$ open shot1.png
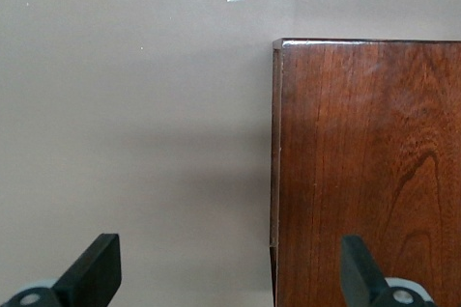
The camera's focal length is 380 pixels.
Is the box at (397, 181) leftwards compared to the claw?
No.
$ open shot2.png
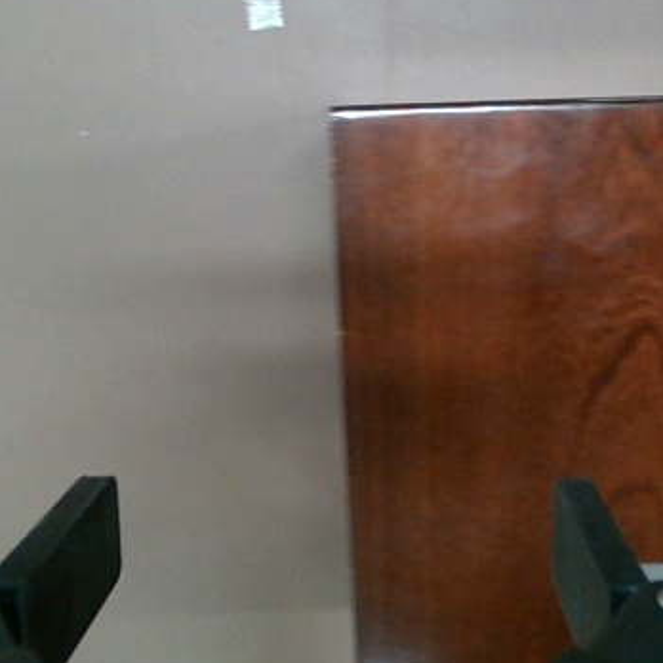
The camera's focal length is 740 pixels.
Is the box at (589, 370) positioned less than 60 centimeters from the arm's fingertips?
Yes.
